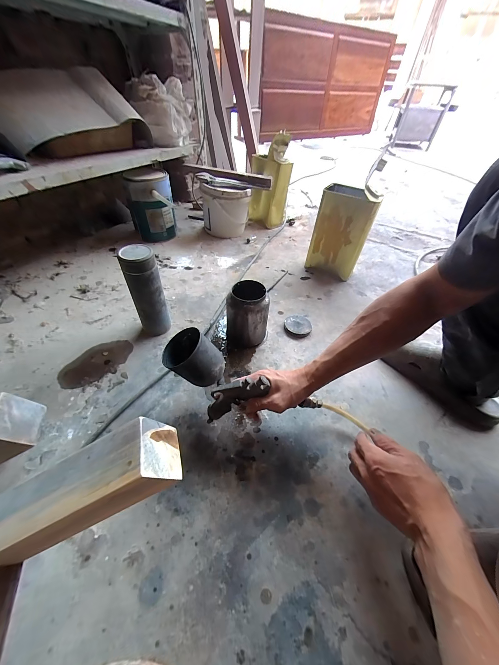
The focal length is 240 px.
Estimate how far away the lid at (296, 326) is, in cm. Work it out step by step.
Opposite edges: (283, 326), (312, 326)
True span ≈ 8.0 cm
Apparent span = 312 − 283 = 29 px
Depth = focal length × true span / apparent span = 240 × 8.0 / 29 = 66.2 cm
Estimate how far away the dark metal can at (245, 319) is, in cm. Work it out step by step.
Opposite edges: (246, 279), (246, 349)
True span ≈ 17.0 cm
Apparent span = 349 − 279 = 70 px
Depth = focal length × true span / apparent span = 240 × 17.0 / 70 = 58.3 cm
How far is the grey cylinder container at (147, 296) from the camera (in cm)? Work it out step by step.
Opposite edges: (132, 244), (162, 335)
True span ≈ 22.1 cm
Apparent span = √((162 − 132)² + (335 − 244)²) = 96 px
Depth = focal length × true span / apparent span = 240 × 22.1 / 96 = 55.2 cm
